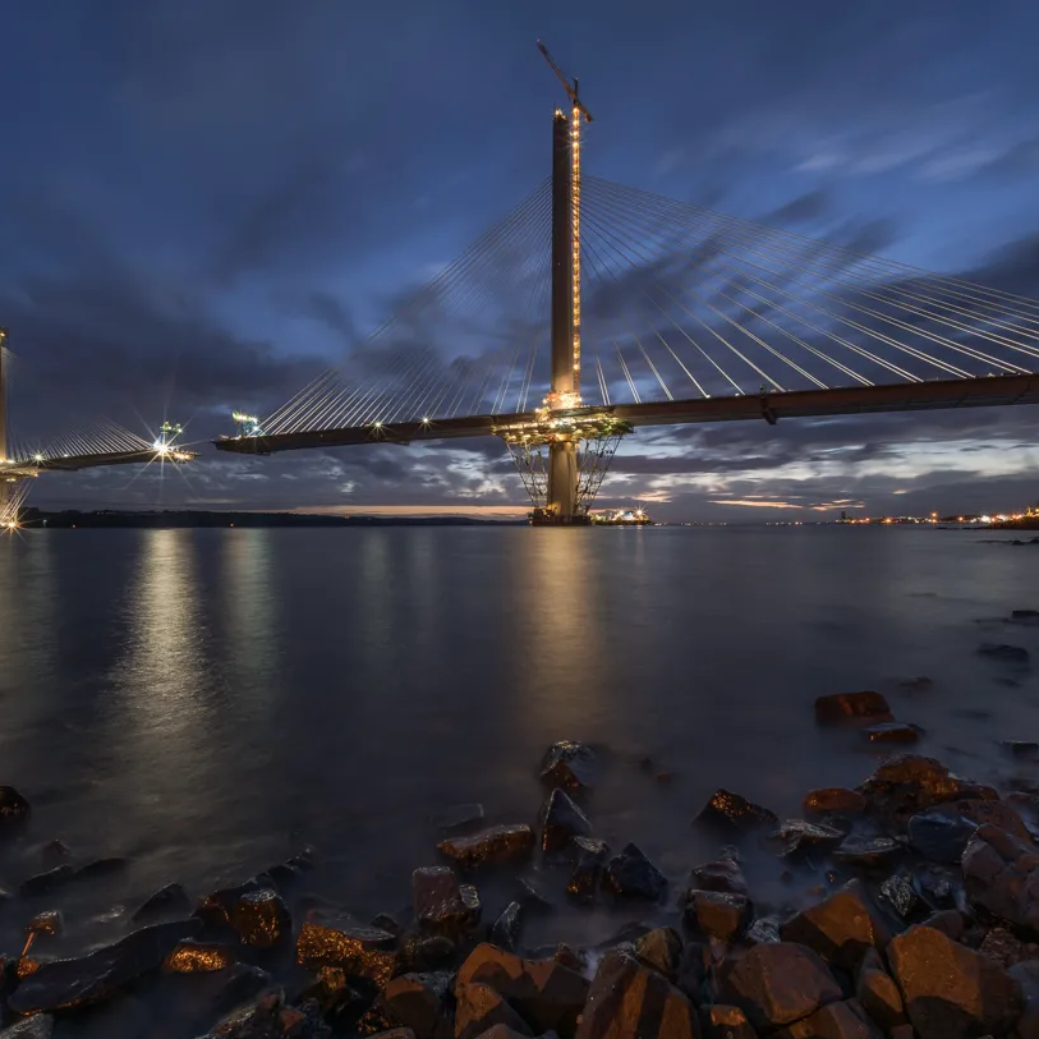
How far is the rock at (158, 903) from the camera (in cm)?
370.1
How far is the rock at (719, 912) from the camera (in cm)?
328.1
